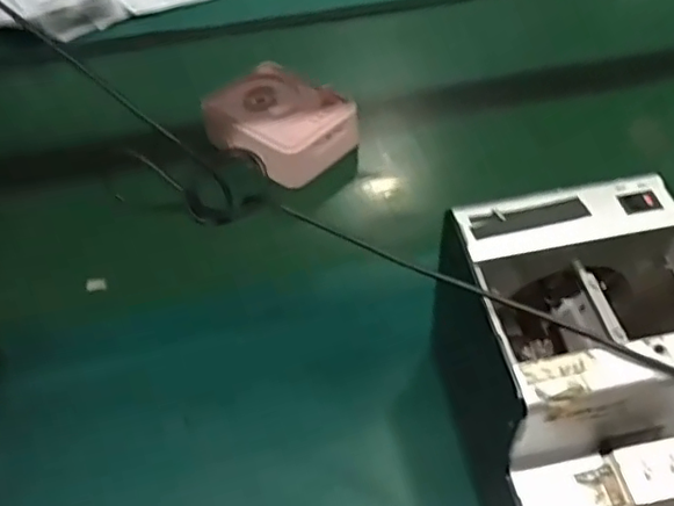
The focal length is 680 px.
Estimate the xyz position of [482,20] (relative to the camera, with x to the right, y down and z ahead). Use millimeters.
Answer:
(205, -328, 957)

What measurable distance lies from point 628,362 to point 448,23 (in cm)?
76.7

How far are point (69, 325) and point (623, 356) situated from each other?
403 mm

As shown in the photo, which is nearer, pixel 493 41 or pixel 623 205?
pixel 623 205

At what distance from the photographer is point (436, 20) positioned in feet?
3.191

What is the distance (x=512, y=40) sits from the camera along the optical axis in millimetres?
962

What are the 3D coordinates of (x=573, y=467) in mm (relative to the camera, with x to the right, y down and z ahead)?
(121, 109, 343)

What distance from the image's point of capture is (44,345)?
517 mm

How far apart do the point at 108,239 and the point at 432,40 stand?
0.609 metres

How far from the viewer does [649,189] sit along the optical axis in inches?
14.51

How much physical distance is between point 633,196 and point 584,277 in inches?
2.15

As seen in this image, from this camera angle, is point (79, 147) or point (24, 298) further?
point (79, 147)

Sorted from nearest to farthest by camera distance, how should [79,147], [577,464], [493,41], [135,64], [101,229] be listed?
[577,464], [101,229], [79,147], [135,64], [493,41]

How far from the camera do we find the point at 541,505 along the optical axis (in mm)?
333

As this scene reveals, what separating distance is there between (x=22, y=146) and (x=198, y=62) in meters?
0.277

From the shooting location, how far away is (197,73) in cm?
93.2

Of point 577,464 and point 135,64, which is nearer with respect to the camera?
point 577,464

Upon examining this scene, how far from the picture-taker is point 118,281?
0.558m

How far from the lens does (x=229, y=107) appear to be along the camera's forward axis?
63.9 centimetres

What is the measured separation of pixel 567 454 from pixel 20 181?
0.639 metres

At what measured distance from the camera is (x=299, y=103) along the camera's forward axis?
24.82 inches

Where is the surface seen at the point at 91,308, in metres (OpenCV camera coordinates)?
(-0.191, 0.043, 0.543)

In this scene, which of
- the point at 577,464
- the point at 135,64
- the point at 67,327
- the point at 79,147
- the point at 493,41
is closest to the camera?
the point at 577,464
